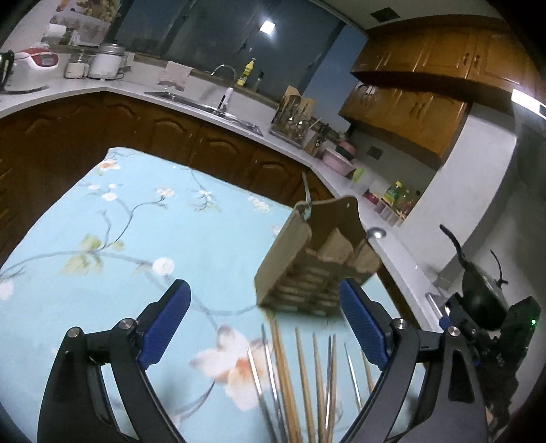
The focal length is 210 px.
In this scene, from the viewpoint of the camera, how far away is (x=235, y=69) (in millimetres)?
1428

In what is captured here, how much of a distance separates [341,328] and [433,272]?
65.6 centimetres

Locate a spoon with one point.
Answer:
(376,234)

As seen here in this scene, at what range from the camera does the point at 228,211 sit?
0.45m

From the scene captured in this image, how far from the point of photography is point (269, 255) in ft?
0.99

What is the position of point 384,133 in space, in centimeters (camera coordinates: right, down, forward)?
(84.2, -62.7, 118.0)

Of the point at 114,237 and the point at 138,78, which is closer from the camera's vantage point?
the point at 114,237

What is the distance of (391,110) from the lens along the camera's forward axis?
1.04 metres

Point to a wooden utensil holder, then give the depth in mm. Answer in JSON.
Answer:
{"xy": [317, 262], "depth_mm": 246}

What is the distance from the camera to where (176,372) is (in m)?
0.16

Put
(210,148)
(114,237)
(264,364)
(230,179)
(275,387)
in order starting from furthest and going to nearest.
(230,179) → (210,148) → (114,237) → (264,364) → (275,387)

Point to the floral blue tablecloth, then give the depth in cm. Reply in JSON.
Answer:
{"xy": [137, 245], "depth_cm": 26.1}

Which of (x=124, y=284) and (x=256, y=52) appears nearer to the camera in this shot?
(x=124, y=284)

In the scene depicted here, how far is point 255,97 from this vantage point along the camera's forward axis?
1466 mm

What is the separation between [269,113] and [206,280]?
1.61 meters

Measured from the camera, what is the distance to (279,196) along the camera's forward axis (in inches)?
54.99

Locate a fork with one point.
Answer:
(307, 197)

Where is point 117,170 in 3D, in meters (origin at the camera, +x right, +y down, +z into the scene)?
(-0.309, -0.114, 0.361)

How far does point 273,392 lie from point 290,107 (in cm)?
160.8

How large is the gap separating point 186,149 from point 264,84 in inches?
38.59

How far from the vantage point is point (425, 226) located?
2.468 ft
